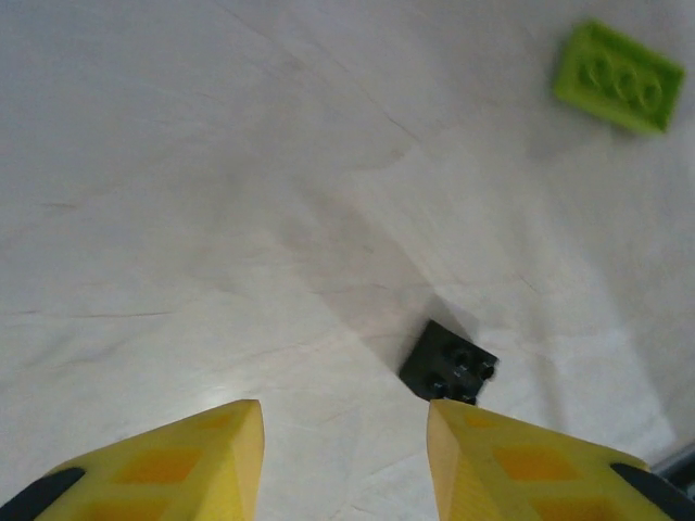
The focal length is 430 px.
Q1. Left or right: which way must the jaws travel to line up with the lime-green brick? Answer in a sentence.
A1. To grasp the lime-green brick, the jaws have to slide right.

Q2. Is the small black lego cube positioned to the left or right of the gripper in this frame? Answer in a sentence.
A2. With the gripper as reference, the small black lego cube sits to the right.

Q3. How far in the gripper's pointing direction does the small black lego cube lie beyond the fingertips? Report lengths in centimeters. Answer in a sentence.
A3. For the fingertips to be even with the small black lego cube, the arm must advance 7.7 cm.

